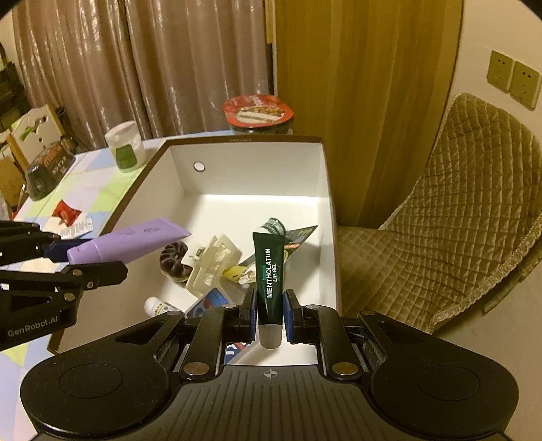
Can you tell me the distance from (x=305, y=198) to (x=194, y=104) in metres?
1.317

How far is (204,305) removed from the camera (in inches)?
10.12

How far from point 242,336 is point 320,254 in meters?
0.261

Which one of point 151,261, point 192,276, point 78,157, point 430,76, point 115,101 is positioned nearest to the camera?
point 192,276

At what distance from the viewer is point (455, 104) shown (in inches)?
17.13

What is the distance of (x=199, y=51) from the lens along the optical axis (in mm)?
1093

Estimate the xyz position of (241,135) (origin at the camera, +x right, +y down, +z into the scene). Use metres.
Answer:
(-0.043, -0.146, 0.351)

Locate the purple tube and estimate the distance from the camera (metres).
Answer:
[136, 240], 0.182 metres

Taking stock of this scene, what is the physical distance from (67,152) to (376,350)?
0.878 metres

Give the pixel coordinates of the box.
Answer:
[325, 204]

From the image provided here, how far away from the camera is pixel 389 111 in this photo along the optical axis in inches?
22.96

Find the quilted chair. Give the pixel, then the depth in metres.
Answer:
(457,204), 0.480 metres

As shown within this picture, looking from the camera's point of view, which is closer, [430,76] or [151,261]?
[151,261]

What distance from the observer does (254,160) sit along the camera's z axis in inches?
14.77

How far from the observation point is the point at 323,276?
0.271 meters

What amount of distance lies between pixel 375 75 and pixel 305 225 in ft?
1.519

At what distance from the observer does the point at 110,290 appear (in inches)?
9.57

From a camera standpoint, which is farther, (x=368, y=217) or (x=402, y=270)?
(x=368, y=217)

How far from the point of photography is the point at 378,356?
0.205ft

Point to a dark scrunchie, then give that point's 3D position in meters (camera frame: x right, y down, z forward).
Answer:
(174,259), at (-0.120, 0.031, 0.302)

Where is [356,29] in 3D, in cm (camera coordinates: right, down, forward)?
(20.1, -48.0, 42.1)
